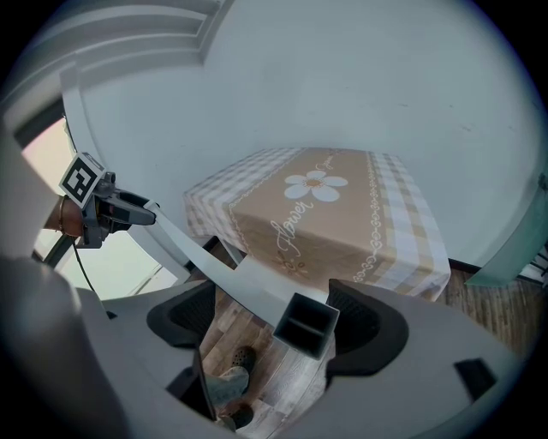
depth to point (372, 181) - 30.1 cm
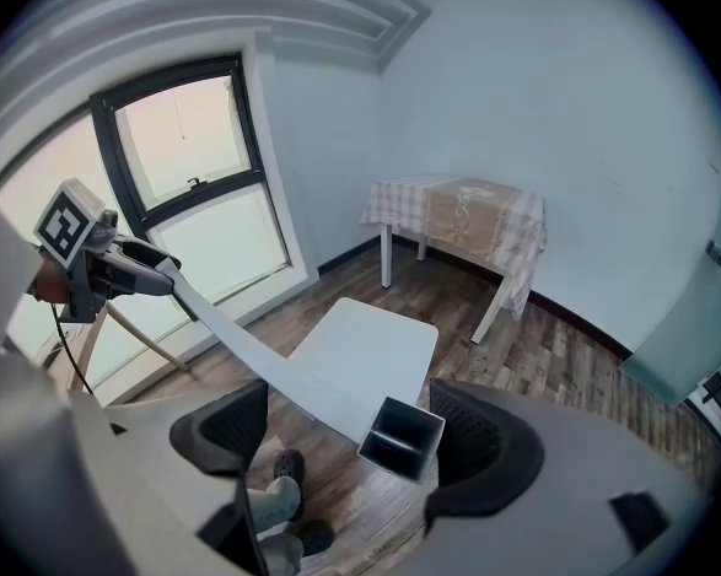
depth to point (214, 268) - 118.4 cm
